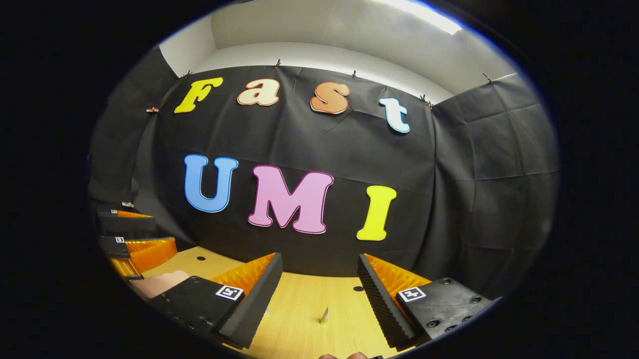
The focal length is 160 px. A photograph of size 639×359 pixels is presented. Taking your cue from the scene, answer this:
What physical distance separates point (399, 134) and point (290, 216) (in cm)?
73.2

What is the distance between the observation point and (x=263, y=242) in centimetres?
67.7

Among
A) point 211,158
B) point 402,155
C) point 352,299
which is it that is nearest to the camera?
point 352,299

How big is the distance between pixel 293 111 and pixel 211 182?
0.55 m

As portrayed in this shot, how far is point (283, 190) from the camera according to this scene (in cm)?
66.4

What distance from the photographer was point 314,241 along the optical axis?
688mm

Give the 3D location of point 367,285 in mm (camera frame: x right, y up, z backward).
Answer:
(37, -91, -97)

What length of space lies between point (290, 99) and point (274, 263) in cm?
80.5

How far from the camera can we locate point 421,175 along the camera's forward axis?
0.74 meters

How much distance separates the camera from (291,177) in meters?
0.67

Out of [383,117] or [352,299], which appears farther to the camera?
[383,117]

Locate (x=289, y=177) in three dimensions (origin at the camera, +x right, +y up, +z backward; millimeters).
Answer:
(-135, 35, -671)

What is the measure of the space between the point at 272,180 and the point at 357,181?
1.228ft

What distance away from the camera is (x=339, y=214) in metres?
0.69

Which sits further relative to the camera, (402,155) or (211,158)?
(402,155)

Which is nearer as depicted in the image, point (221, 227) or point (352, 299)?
point (352, 299)

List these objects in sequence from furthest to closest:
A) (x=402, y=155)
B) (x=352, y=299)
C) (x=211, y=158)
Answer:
(x=402, y=155) → (x=211, y=158) → (x=352, y=299)

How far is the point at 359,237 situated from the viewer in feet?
2.29

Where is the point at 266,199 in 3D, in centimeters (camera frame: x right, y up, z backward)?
(-23.4, -7.5, -65.8)

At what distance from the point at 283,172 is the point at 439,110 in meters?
1.16

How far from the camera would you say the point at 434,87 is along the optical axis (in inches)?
35.48

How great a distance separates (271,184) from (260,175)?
0.07 metres

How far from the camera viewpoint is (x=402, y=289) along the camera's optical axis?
6.9 centimetres
